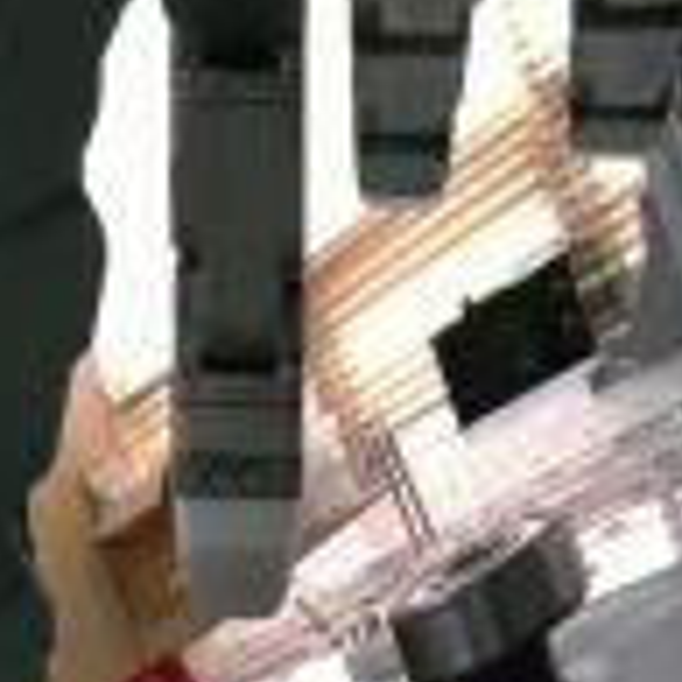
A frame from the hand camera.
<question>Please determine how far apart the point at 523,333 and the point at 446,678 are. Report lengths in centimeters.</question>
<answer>About 249.3 cm</answer>
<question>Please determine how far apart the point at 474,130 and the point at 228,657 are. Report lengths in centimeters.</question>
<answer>About 247.3 cm</answer>
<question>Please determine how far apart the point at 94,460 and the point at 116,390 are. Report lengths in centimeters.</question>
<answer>About 25.0 cm</answer>
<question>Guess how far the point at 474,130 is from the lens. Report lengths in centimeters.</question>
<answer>About 274.2 cm</answer>
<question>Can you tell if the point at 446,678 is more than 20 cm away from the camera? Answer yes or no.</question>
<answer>No</answer>
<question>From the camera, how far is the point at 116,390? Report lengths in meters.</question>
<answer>About 3.782 m</answer>
